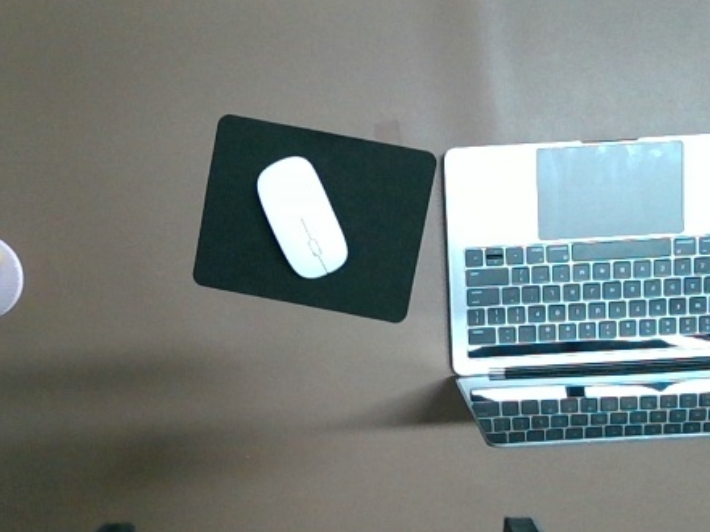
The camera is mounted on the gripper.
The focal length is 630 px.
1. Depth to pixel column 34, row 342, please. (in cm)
around 60.6 cm
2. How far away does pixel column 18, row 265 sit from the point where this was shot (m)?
around 0.601 m
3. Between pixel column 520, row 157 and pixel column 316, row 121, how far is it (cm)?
around 19.1 cm
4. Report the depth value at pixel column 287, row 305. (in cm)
around 59.5 cm
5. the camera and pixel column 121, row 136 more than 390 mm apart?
yes
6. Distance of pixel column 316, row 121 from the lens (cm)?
around 58.6 cm
